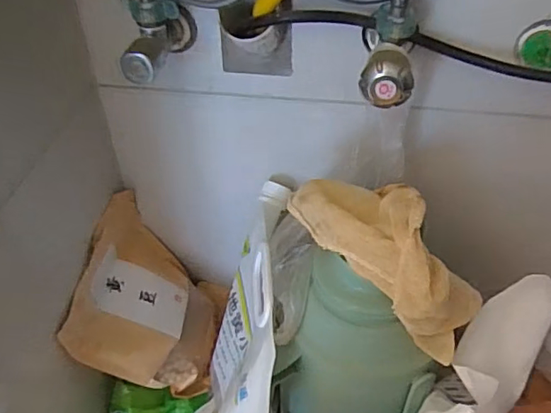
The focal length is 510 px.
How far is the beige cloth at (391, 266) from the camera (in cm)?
38.7
